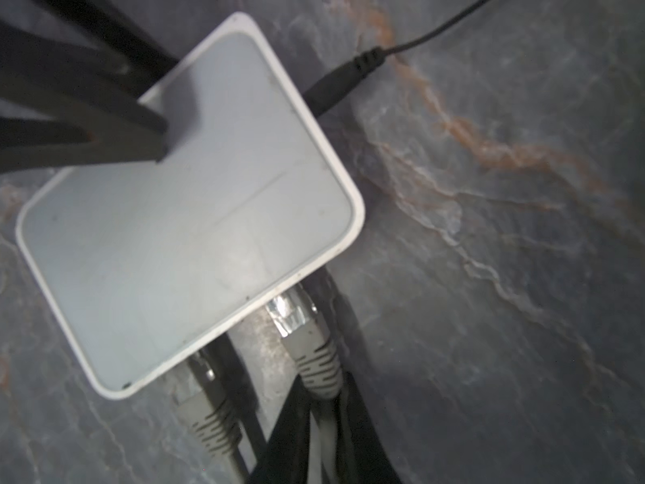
- How far is the point at (492, 130) from me, looking through this camera, in centimetres? Digits only.
= 8.6
- From the viewpoint of this shot, is the point at (271, 145) under 4 cm away?
= no
- At what distance from the camera does the point at (554, 157) appear, in centimetres? Digits only.
= 8.4
